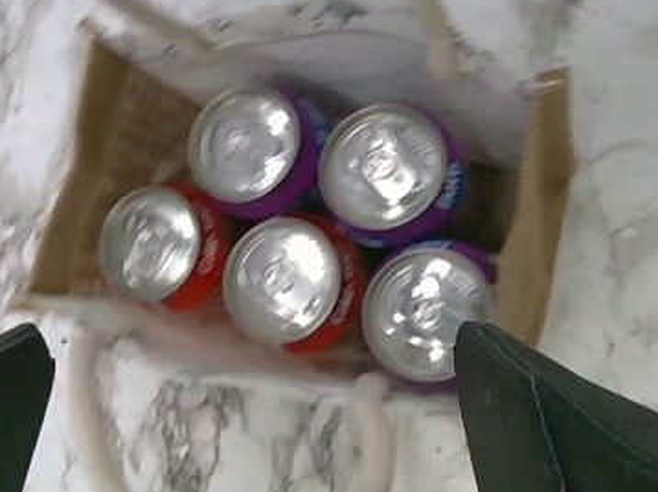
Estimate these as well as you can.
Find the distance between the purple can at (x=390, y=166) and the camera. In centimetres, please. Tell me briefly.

Roughly 30.9 centimeters.

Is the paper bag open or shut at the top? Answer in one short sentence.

The paper bag is open at the top.

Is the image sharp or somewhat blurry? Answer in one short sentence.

The image is somewhat blurry.

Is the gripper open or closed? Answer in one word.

Open

